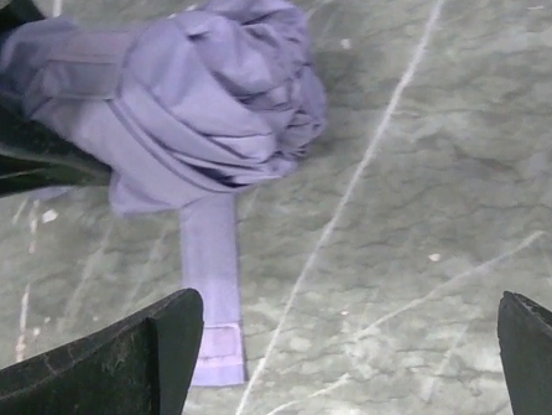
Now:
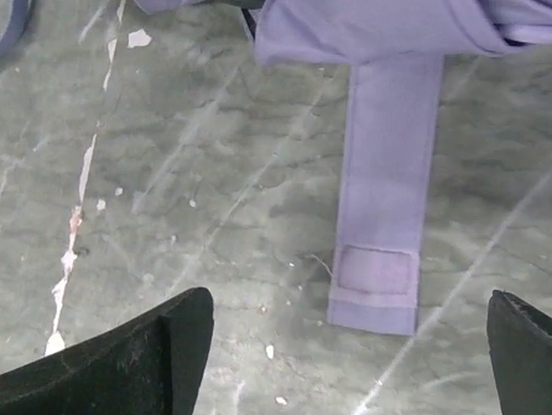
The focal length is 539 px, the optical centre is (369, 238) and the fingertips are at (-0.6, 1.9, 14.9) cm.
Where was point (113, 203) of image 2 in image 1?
[44, 329]
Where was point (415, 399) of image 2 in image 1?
out of view
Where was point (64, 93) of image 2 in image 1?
[6, 260]
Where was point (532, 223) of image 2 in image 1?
[310, 288]
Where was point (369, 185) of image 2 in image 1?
[201, 284]
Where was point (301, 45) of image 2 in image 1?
[139, 203]
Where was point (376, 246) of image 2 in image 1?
[213, 324]
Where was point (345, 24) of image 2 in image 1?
[156, 188]
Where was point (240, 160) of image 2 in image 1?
[122, 283]
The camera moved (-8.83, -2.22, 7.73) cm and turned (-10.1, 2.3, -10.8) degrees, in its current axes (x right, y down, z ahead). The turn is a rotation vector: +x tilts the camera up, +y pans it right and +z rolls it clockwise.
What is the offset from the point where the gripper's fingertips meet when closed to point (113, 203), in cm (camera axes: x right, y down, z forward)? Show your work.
In image 1: (44, 329)
Lens distortion: small
With the camera's turn undone = (44, 329) rotated by (10.1, -2.3, 10.8) degrees = (13, 169)
Shift in x = 13 − 113 = -100 px
Pixels from centre = 13 − 369 = -356 px
Depth = (focal length × move right − pixels from centre × move ahead) ÷ shift = (539 × (-8.83) − (-356) × 7.73) ÷ (-100) = (-4759.37 − (-2751.88)) ÷ (-100) = -2007.49 ÷ (-100) = 20.1 cm
Right of the camera = (x − centre x) × depth ÷ focal length = (113 − 369) × 20.1 ÷ 539 = -9.5 cm
Down from the camera = (y − centre y) × depth ÷ focal length = (203 − 238) × 20.1 ÷ 539 = -1.3 cm
From the fingertips = (right, down, depth) − fingertips = (-9.5, -1.3, 20.1) − (-0.6, 1.9, 14.9) = (-8.9, -3.2, 5.2) cm
Would the fingertips close on that exact spot? no
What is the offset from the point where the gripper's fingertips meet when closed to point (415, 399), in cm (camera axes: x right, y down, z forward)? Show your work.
In image 1: out of view, so can't triangulate
Depth by eye ≈ 18.1 cm
Right of the camera = (x − centre x) × depth ÷ focal length = (415 − 369) × 18.1 ÷ 539 = 1.5 cm
Down from the camera = (y − centre y) × depth ÷ focal length = (399 − 238) × 18.1 ÷ 539 = 5.4 cm
From the fingertips = (right, down, depth) − fingertips = (1.5, 5.4, 18.1) − (-0.6, 1.9, 14.9) = (2.1, 3.5, 3.2) cm
Would the fingertips close on that exact spot? no
